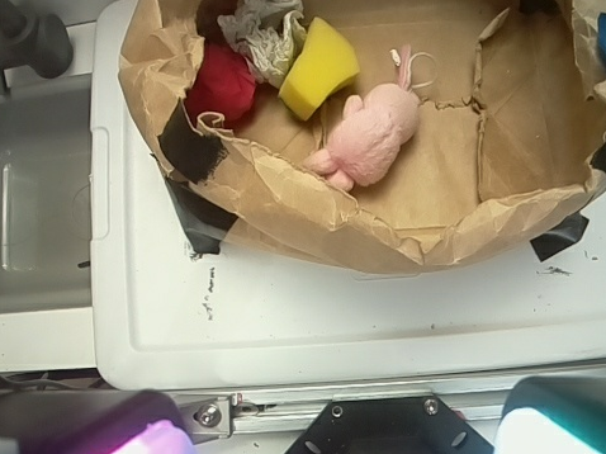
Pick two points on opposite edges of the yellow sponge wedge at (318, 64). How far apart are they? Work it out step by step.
Physical size ≈ 5.7 cm
Opposite edges: (282, 101), (345, 38)
Size in pixels = sqrt((345 - 282)^2 + (101 - 38)^2) = 89 px
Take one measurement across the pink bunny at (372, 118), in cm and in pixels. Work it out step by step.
Physical size ≈ 4.4 cm
Opposite edges: (346, 100), (406, 142)
Size in pixels = sqrt((406 - 346)^2 + (142 - 100)^2) = 73 px
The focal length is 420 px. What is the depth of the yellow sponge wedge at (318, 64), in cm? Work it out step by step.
Depth = focal length * physical size / size in pixels = 420 * 5.7 / 89 = 26.9 cm
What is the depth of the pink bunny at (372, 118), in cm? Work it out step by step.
Depth = focal length * physical size / size in pixels = 420 * 4.4 / 73 = 25.3 cm
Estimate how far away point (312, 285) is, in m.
0.283
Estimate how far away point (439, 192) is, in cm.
27.6
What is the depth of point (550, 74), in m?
0.274
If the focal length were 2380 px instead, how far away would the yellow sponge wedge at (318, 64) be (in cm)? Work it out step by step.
Depth = focal length * physical size / size in pixels = 2380 * 5.7 / 89 = 152.4 cm
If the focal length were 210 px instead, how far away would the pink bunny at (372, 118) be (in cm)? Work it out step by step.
Depth = focal length * physical size / size in pixels = 210 * 4.4 / 73 = 12.7 cm
